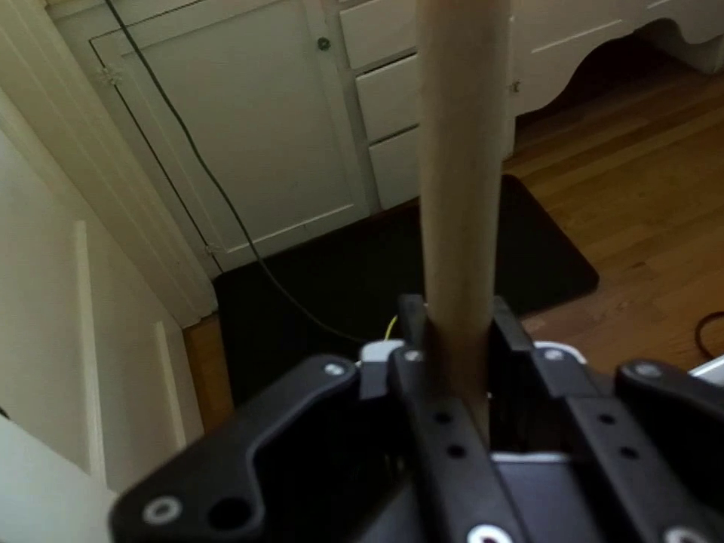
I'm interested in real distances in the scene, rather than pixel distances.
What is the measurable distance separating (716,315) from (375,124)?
3.167 ft

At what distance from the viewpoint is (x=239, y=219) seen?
1525 millimetres

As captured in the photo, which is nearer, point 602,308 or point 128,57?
point 128,57

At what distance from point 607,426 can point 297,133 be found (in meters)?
1.418

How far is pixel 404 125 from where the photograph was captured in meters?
1.552

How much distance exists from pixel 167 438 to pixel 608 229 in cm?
125.6

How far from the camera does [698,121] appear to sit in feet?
5.821

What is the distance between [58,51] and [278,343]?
32.86 inches

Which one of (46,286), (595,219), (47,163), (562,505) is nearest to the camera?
(562,505)

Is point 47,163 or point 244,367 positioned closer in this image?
point 47,163

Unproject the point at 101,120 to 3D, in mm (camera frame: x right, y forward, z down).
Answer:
(-554, 1164, -322)

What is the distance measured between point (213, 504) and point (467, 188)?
82 mm

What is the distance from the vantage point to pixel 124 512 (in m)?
0.078

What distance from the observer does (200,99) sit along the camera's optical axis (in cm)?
128.6

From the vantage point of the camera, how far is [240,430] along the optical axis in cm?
10.0

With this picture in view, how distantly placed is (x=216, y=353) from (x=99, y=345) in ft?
1.870

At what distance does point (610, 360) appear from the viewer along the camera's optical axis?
4.293ft

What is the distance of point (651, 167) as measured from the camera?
1.684 metres

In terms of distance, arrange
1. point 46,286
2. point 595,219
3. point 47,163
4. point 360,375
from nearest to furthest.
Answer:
point 360,375, point 46,286, point 47,163, point 595,219

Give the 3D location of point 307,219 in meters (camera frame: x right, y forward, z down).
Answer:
(-0.165, 1.658, -0.158)

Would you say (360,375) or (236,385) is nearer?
(360,375)

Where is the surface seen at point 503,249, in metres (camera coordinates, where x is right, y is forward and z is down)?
(0.397, 1.571, -0.063)

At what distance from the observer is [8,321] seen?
702mm
